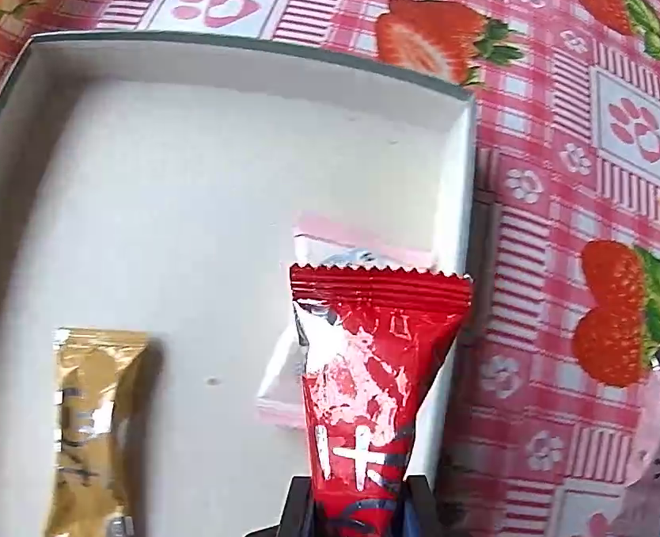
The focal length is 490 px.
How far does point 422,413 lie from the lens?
16.5 centimetres

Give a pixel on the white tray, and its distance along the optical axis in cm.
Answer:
[179,210], 19.9 cm

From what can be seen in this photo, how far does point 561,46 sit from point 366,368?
0.257 metres

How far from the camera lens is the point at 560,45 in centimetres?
25.3

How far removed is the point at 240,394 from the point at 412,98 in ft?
0.476

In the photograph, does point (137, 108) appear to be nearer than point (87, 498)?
No

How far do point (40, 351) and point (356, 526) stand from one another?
15.4 centimetres

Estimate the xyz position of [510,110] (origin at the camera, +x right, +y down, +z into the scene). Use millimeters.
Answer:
(92, -86, 234)

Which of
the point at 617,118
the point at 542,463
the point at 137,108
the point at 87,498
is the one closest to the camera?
the point at 87,498

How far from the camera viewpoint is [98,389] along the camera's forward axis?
16.0cm

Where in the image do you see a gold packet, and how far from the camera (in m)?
(96,443), 0.154 m

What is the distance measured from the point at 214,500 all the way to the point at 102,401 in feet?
0.190

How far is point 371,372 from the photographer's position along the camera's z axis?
10.2cm

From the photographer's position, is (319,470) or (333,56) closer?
(319,470)

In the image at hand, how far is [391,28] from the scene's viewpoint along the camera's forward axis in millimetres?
242

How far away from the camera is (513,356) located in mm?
199

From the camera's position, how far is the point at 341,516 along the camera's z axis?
0.323 ft

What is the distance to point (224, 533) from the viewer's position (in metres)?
0.165

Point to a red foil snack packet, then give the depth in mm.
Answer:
(372, 384), 101 mm

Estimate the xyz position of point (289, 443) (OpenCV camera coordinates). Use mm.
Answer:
(-16, 66, 178)
